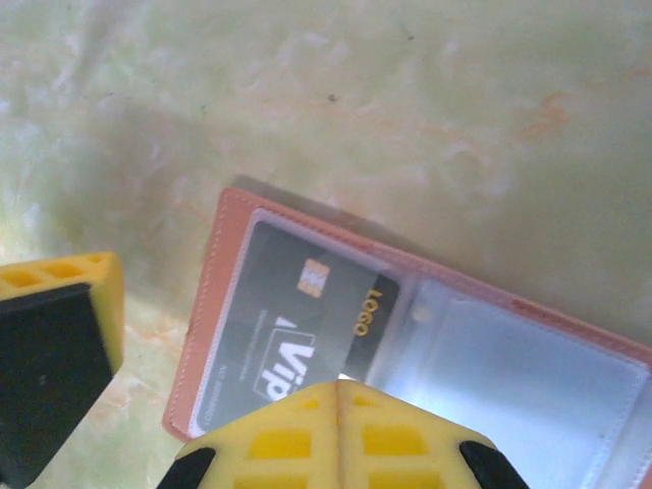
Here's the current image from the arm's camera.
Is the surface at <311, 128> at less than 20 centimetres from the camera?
yes
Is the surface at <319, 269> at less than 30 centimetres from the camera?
yes
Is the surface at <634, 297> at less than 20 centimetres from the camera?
yes
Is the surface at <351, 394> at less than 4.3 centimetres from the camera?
no
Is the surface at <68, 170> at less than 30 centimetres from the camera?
yes
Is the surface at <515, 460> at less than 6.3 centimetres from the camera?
no
